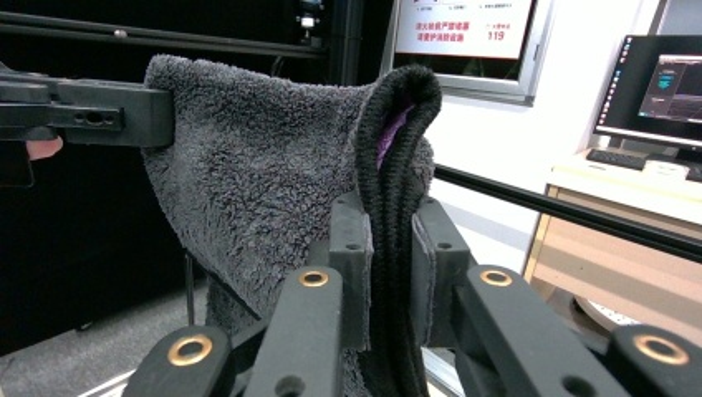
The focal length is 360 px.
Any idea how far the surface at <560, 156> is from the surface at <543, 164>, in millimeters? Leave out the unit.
102
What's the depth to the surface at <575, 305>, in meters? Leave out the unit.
1.643
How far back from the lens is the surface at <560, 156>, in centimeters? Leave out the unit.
121.5
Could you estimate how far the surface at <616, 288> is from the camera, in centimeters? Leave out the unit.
112.8
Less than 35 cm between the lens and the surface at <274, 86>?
Yes.
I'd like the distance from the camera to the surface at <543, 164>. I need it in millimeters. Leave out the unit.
1166
